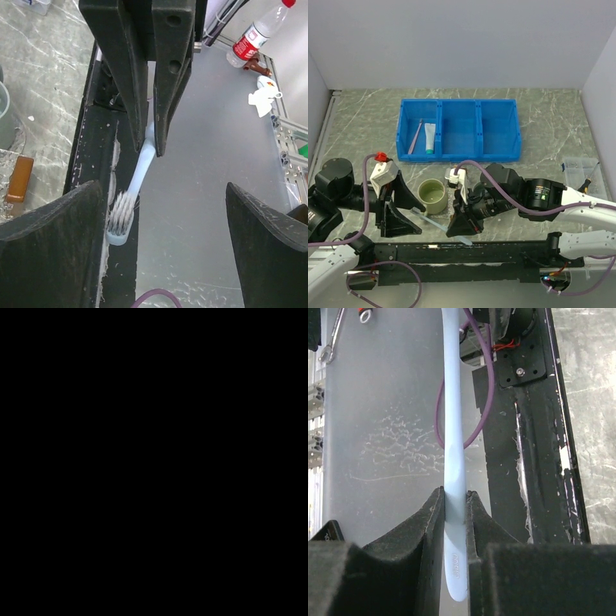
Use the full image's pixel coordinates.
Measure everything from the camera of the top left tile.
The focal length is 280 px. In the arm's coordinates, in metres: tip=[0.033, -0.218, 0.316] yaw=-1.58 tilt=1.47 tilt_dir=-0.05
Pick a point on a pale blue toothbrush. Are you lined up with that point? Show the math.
Pale blue toothbrush: at (139, 168)
Where the gripper would land if lowered straight down: (69, 275)
Error right in the image ~ -0.005 m, after correcting for the viewing angle (in raw pixels, the point is right of the landing spot)
Error up in the image ~ 0.026 m
Image right, in the arm's axes = (cos(yaw), sin(yaw)) = (cos(-1.58), sin(-1.58)) = (-0.009, -1.000)
Image up, in the arm's axes = (-sin(yaw), cos(yaw)) = (1.000, -0.009)
Move = error right * image right + error up * image up = -0.005 * (-0.009, -1.000) + 0.026 * (1.000, -0.009) = (0.026, 0.005) m
Target = tip + move = (0.033, -0.218) + (0.026, 0.005) = (0.059, -0.213) m
Distance to move = sqrt(0.026**2 + 0.005**2) = 0.026 m
Lined up (within 0.02 m)? 0.026 >= 0.02, so no
